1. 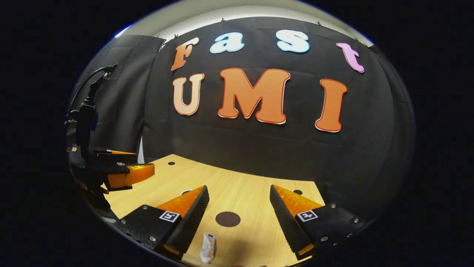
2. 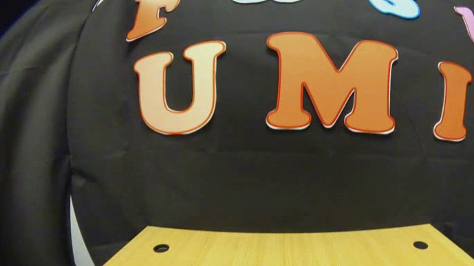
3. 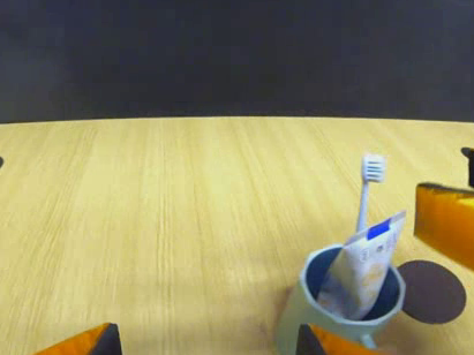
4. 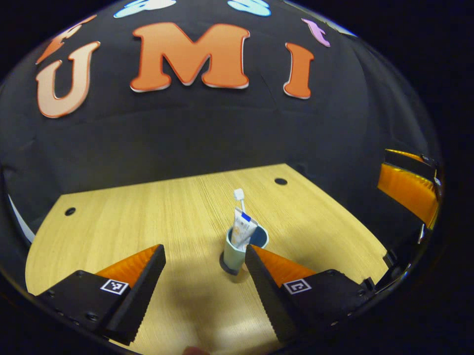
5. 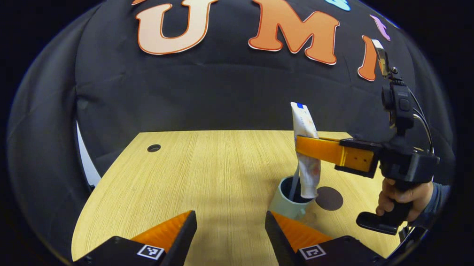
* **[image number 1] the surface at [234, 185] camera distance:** 0.551 meters
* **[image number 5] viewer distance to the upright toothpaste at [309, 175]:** 0.196 meters
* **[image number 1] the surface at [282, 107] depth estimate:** 0.568 meters
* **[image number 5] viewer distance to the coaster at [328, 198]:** 0.321 meters
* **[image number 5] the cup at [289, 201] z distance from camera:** 0.224 meters
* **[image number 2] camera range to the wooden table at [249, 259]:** 0.481 meters
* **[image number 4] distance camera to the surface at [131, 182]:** 0.431 meters
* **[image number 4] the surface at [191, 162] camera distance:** 0.479 meters
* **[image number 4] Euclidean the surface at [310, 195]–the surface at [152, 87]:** 0.608 meters
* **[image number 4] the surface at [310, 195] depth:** 0.511 meters
